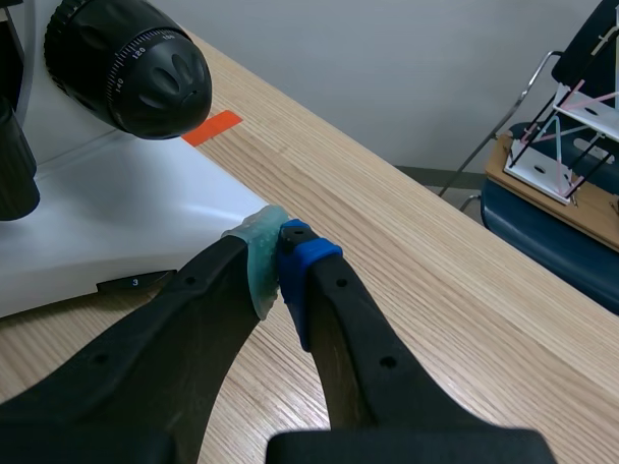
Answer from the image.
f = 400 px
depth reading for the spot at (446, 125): 121 centimetres
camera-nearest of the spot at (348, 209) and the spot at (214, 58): the spot at (348, 209)
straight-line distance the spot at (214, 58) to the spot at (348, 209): 23 centimetres
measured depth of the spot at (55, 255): 19 centimetres
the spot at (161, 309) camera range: 8 centimetres
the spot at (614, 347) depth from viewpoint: 30 centimetres
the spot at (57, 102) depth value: 18 centimetres
